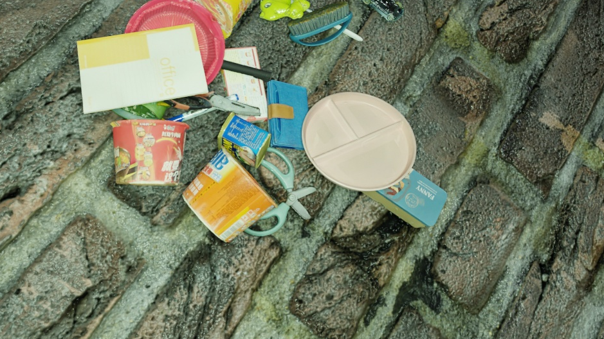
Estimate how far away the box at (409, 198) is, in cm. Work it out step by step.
Opposite edges: (363, 192), (446, 199)
Physical size across the view ≈ 17.0 cm
Apparent size = sqrt((446 - 363)^2 + (199 - 192)^2) = 83 px
Focal length ≈ 590 px
Depth = focal length * physical size / apparent size = 590 * 17.0 / 83 = 120.8 cm
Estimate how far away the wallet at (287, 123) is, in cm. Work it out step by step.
Opposite edges: (285, 82), (285, 147)
Physical size across the view ≈ 13.0 cm
Apparent size = 147 - 82 = 65 px
Depth = focal length * physical size / apparent size = 590 * 13.0 / 65 = 118.0 cm
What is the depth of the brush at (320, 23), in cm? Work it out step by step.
Opposite edges: (291, 39), (352, 13)
Physical size across the view ≈ 14.1 cm
Apparent size = sqrt((352 - 291)^2 + (39 - 13)^2) = 66 px
Depth = focal length * physical size / apparent size = 590 * 14.1 / 66 = 126.0 cm
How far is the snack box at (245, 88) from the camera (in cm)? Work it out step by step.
Opposite edges: (236, 47), (252, 122)
Physical size across the view ≈ 15.3 cm
Apparent size = sqrt((252 - 236)^2 + (122 - 47)^2) = 77 px
Depth = focal length * physical size / apparent size = 590 * 15.3 / 77 = 117.2 cm
